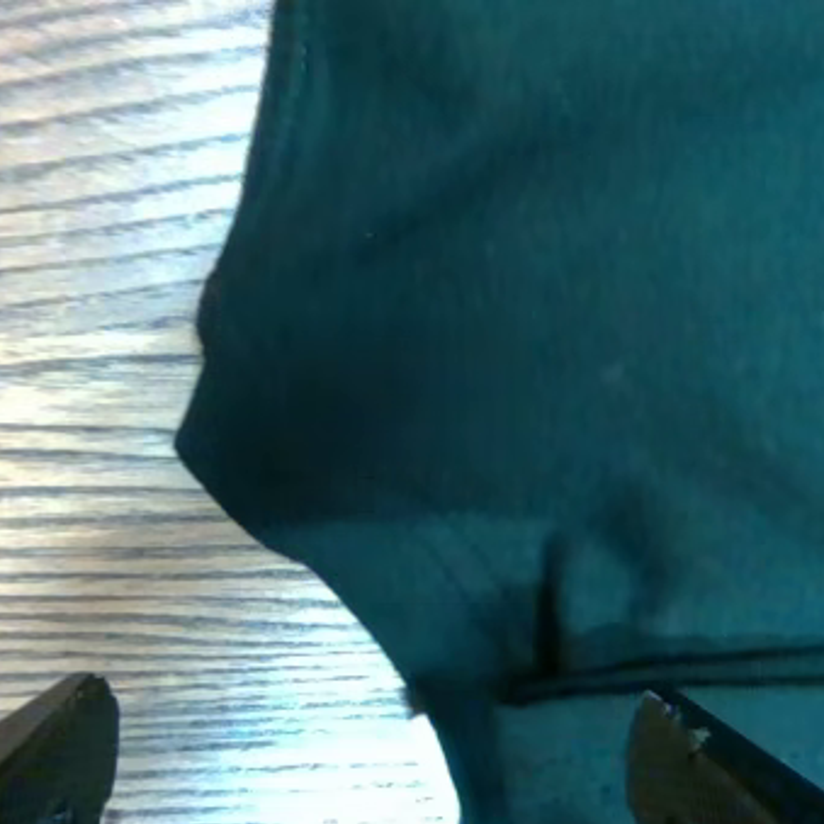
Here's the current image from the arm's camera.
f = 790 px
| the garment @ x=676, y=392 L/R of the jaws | right |
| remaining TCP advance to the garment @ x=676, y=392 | 7 cm |
